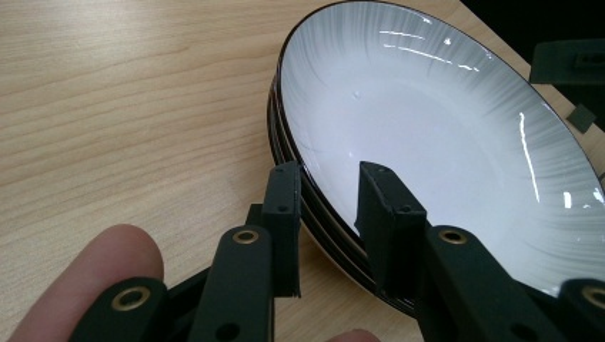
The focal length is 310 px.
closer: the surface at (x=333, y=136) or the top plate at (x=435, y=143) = surface at (x=333, y=136)
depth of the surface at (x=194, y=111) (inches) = 6
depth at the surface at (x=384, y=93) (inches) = 7
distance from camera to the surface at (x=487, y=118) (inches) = 8
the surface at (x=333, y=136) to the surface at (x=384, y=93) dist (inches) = 2
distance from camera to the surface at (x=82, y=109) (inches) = 6
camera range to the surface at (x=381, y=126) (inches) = 7
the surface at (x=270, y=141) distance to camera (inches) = 4
